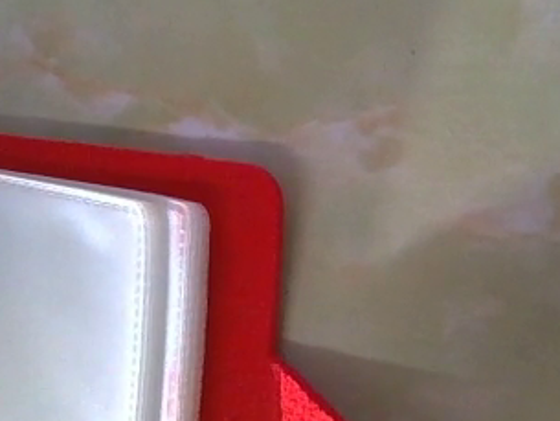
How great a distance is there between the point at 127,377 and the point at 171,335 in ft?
0.03

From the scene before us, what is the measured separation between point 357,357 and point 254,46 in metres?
0.05

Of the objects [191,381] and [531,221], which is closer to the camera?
[531,221]

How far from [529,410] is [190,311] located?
54mm

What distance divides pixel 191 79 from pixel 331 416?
0.06m

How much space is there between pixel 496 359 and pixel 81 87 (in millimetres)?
86

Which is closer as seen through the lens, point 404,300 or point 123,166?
point 404,300

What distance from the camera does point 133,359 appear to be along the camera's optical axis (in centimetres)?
11.8

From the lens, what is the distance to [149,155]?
0.412ft

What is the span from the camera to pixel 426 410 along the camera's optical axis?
103mm

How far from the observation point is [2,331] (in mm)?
131

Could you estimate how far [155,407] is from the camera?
4.62 inches

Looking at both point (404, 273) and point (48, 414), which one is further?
point (48, 414)

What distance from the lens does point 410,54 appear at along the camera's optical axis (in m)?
0.10

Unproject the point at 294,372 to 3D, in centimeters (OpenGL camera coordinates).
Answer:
(0.2, -2.6, -11.3)

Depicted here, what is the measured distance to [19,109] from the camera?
0.14m

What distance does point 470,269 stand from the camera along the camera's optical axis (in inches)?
3.96

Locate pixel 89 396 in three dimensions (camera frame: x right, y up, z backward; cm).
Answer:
(-3.1, -3.1, -12.2)

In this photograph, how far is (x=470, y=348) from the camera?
0.329 ft

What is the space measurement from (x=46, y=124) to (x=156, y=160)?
0.087 feet

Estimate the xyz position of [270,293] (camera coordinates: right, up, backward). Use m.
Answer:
(-0.001, -0.013, -0.113)
